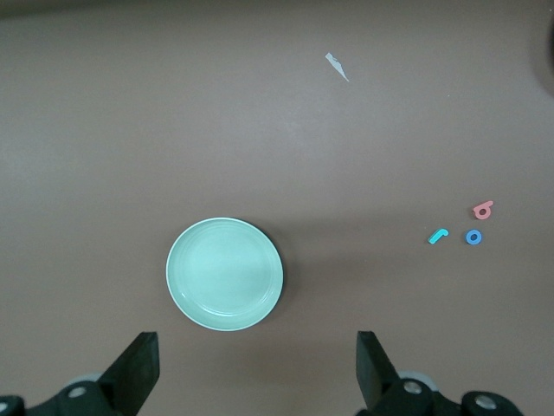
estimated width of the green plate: 197 millimeters
